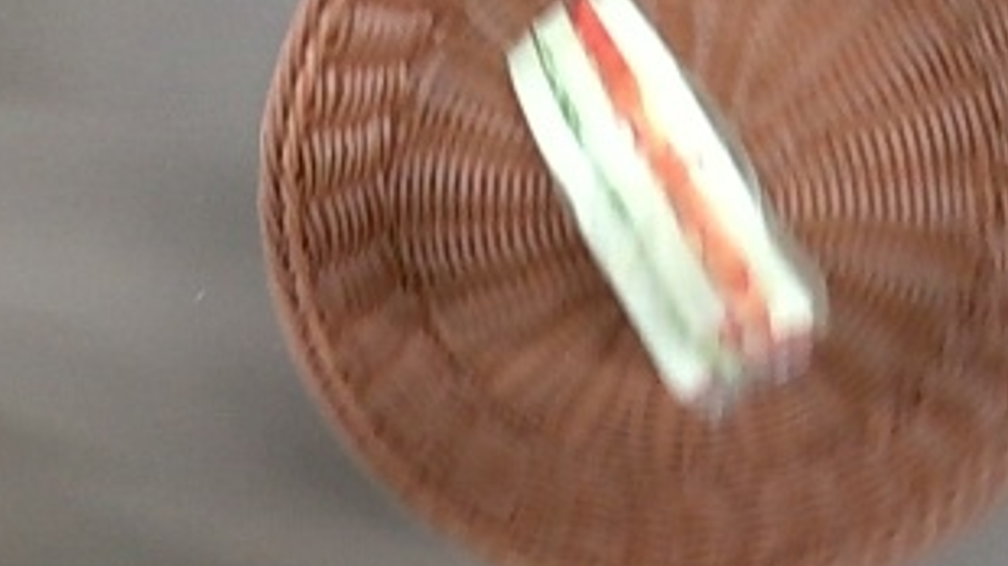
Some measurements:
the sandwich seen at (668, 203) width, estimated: 0.051 m.
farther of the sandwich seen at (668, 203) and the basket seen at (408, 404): The basket.
